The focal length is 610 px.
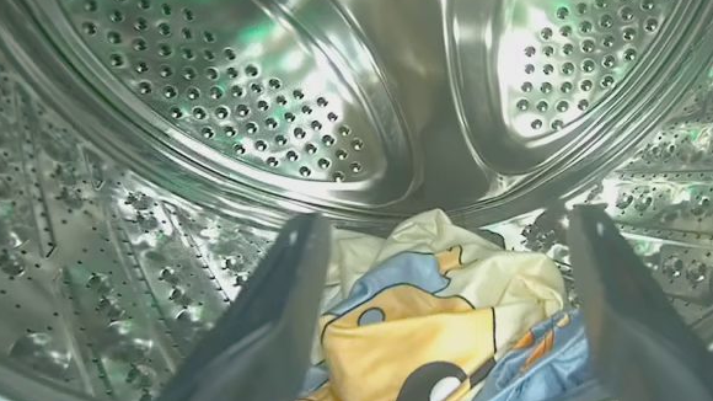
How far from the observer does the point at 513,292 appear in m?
0.310

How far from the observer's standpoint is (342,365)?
300 millimetres

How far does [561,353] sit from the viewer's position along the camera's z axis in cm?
25.3

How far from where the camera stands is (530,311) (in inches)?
11.76

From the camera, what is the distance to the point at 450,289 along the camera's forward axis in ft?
1.049

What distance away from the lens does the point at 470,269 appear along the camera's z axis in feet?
1.067

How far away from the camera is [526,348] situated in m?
0.279

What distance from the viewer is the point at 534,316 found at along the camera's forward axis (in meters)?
0.297
